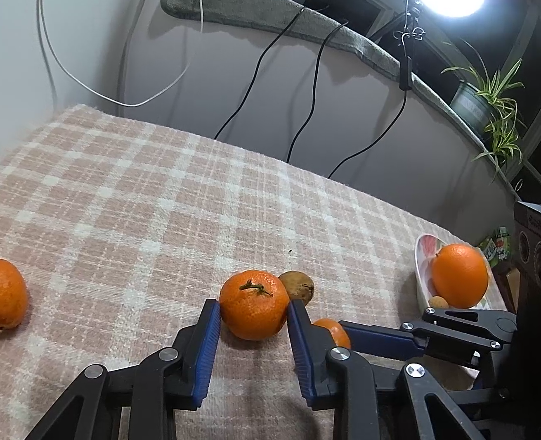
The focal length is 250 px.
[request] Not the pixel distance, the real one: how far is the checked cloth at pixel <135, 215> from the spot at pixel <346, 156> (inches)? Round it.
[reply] Around 17 inches
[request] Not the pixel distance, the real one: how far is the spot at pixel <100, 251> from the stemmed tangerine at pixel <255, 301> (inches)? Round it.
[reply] Around 4 inches
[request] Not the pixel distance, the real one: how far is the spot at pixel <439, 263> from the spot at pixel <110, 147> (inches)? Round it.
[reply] Around 13 inches
